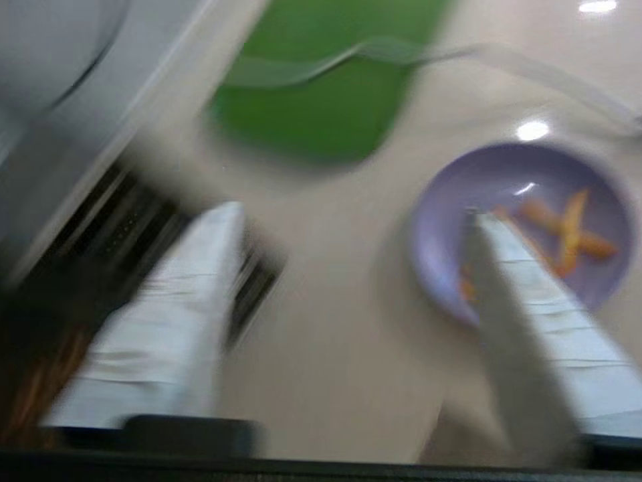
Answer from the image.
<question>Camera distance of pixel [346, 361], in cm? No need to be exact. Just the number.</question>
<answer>45</answer>
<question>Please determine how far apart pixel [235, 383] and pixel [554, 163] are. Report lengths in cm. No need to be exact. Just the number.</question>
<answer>40</answer>
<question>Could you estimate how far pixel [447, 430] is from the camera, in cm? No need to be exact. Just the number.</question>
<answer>40</answer>
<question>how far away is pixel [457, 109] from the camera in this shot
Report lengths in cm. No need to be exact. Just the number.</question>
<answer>52</answer>
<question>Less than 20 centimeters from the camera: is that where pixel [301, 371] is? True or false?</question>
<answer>false</answer>
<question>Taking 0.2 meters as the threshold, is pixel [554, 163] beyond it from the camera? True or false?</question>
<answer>true</answer>
